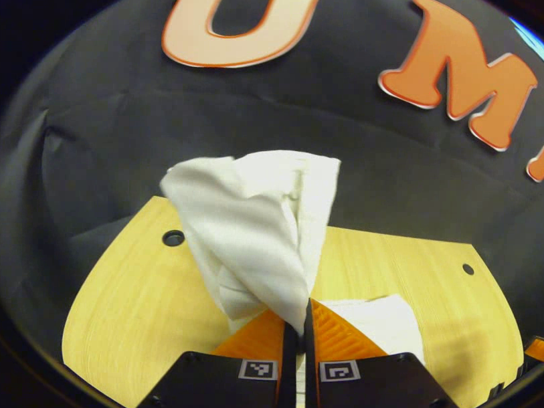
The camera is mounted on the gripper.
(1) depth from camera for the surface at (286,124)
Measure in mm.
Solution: 395 millimetres
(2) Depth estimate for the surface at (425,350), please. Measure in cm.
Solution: 22.9 centimetres
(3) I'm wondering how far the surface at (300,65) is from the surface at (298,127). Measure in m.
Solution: 0.143 metres
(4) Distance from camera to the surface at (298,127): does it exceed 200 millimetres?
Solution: yes
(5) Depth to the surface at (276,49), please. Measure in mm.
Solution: 289 millimetres
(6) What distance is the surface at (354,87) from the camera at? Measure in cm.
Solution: 32.3 centimetres
